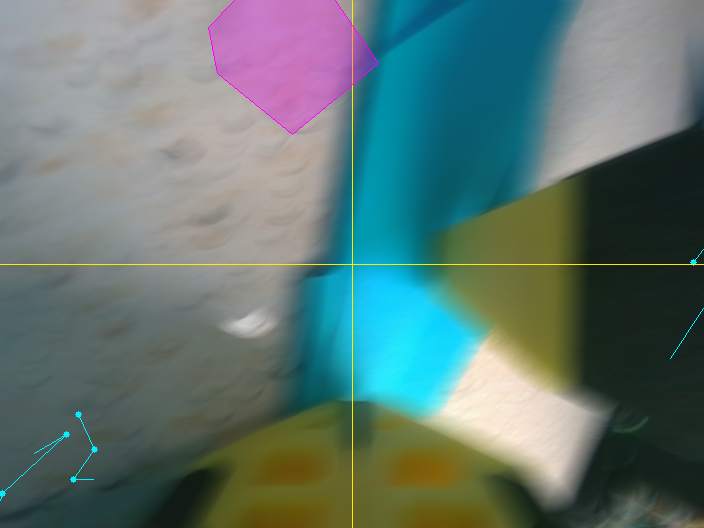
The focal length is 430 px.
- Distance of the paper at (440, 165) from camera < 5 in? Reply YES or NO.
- YES
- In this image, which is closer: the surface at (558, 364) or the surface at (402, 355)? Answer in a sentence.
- In the depth comparison of the surface at (558, 364) and the surface at (402, 355), the closer one is the surface at (558, 364).
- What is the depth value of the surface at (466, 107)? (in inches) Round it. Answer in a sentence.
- The z-distance from the camera to the surface at (466, 107) is 4 in.
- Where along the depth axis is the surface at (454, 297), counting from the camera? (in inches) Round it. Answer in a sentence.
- The surface at (454, 297) lies at roughly 4 in from the camera.
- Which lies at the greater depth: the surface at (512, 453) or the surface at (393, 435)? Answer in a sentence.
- Of the surface at (512, 453) and the surface at (393, 435), the more distant from the viewpoint is the surface at (512, 453).
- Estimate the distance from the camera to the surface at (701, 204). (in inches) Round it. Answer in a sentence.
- From the lens, the surface at (701, 204) is about 2 in away.
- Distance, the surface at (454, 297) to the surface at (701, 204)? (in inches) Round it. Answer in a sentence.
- Between the surface at (454, 297) and the surface at (701, 204), the distance is 2 in.
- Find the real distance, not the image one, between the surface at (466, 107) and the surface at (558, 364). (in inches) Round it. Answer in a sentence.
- distance from the surface at (466, 107) to the surface at (558, 364) is roughly 3 in
